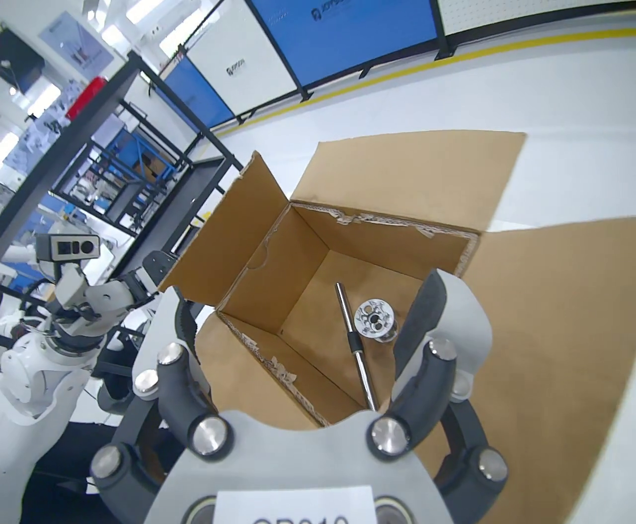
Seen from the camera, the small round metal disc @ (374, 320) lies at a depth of 38.1 cm.
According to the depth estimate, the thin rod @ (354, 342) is 38.6 cm from the camera.
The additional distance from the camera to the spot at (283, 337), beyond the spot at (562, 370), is 35.7 cm.
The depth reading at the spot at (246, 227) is 37.7 cm.
